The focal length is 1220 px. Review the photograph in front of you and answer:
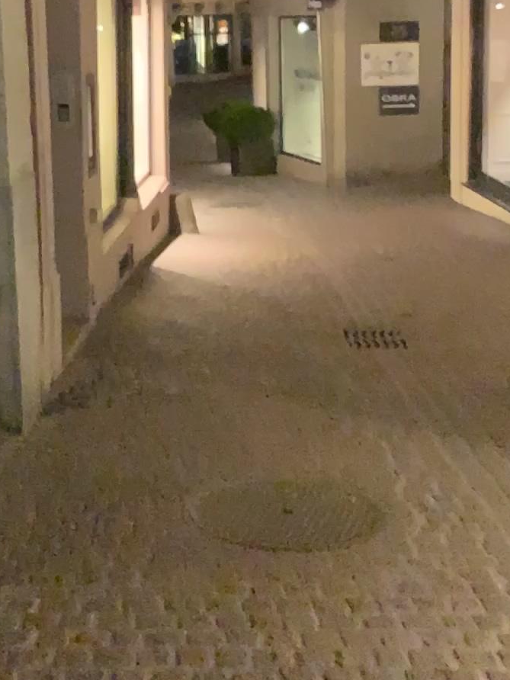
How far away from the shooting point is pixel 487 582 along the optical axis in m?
3.87

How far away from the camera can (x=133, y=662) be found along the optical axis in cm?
332

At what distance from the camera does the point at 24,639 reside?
3.44 m

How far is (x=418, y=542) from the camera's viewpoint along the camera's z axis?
4.19 metres

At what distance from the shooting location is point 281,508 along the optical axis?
175 inches

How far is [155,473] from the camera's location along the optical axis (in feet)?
15.9
